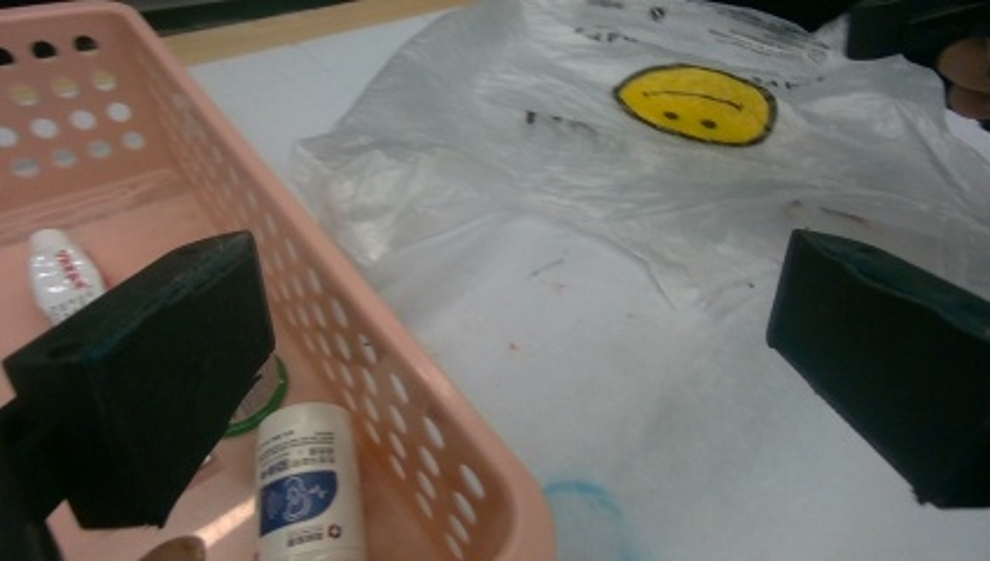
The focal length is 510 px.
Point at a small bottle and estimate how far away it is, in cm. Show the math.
Pixel: (307, 480)
Edges: (255, 481), (358, 481)
Apparent size = 358 - 255 = 103 px
True size ≈ 3.0 cm
Depth = focal length · true size / apparent size = 510 · 3.0 / 103 = 14.9 cm
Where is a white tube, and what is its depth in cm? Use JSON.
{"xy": [61, 272], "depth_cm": 19.9}
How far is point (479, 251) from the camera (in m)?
0.262
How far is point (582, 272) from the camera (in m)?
0.260
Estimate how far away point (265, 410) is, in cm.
18.6
